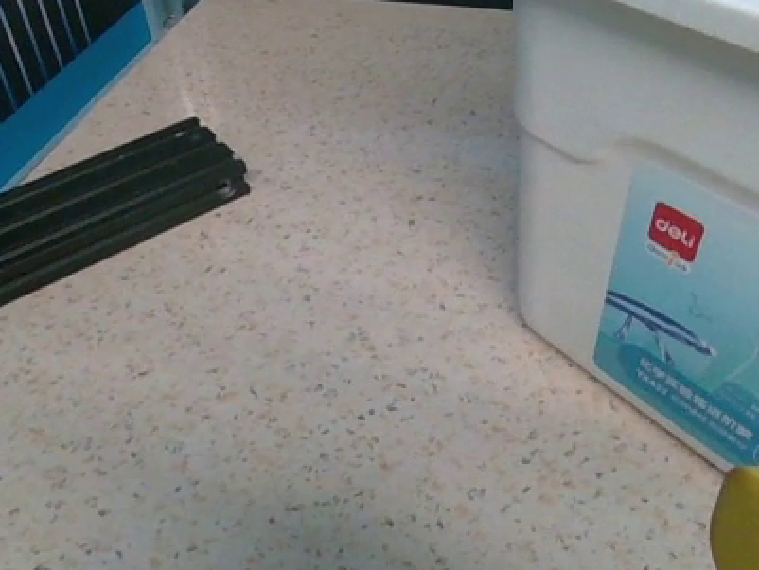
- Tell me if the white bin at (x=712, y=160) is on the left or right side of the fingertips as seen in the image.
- Right.
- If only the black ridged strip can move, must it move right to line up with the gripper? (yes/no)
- Yes.
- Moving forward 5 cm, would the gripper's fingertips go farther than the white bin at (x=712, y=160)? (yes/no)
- No.
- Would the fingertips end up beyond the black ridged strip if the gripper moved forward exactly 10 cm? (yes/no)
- No.
